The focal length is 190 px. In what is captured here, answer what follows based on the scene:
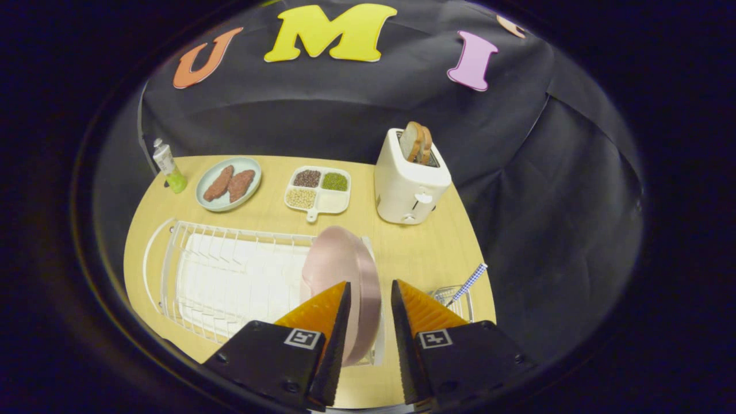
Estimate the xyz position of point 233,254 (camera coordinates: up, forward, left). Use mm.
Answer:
(-104, 302, 298)

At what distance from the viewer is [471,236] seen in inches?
20.05

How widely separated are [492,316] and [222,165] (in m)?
0.976

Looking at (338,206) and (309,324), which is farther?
(338,206)

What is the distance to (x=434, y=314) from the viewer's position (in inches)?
3.54

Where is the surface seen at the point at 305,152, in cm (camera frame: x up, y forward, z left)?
(25.3, 62.0, 24.9)

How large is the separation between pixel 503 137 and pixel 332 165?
0.725m

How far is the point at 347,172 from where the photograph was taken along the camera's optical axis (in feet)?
1.869

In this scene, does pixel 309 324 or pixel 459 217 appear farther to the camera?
pixel 459 217

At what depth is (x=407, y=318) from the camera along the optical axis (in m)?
0.089

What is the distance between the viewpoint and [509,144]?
612 mm

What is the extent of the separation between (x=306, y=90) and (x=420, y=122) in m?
0.400

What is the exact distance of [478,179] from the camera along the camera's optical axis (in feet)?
2.668

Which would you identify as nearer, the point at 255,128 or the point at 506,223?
the point at 255,128

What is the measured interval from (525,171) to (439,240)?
594mm

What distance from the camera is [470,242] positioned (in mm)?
491

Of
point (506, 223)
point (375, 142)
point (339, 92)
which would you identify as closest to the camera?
point (339, 92)

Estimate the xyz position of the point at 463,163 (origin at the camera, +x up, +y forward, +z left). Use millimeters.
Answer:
(248, 725, -397)

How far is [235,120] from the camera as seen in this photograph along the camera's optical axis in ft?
1.396

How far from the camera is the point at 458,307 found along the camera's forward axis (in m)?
0.350

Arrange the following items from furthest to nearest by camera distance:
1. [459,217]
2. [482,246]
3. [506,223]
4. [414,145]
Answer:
[482,246]
[506,223]
[459,217]
[414,145]

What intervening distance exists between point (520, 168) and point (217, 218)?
113.5 cm

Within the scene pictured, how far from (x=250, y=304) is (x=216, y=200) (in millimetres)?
341
